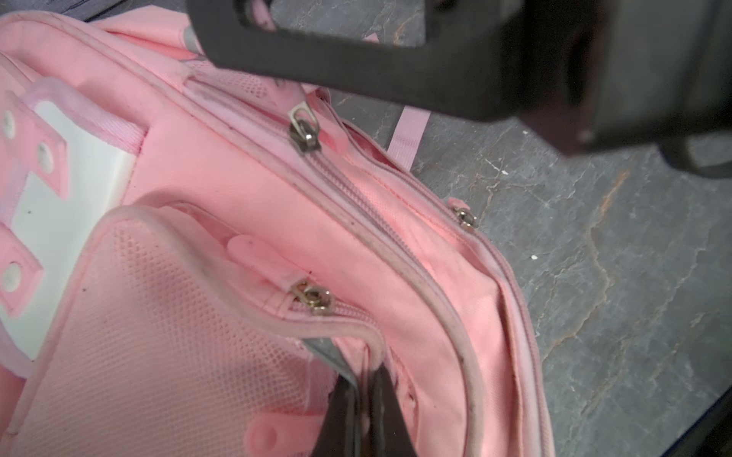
At what distance from the camera does point (476, 150) appear in cm? Format: JSON

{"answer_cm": 24.9}

Looking at this photo, what's the depth of point (191, 174) in cm? Format: JSON

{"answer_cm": 10.5}

When you look at this photo, can you tell me which of the two, point (82, 105) or point (666, 324), is positioned farther away from the camera that took it? Format: JSON

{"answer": "point (666, 324)"}

Point (191, 174) to point (82, 105), how far in cm? Format: JSON

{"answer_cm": 5.3}

Is the camera more than 9.8 cm away from point (419, 168)? Format: JSON

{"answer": true}

Is point (79, 40) farther from the camera than point (234, 103), or is it the other way around? Format: JSON

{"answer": "point (79, 40)"}

Judging from the image, how far is point (79, 40) from point (476, 150) in cm? Format: JSON

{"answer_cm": 27.9}

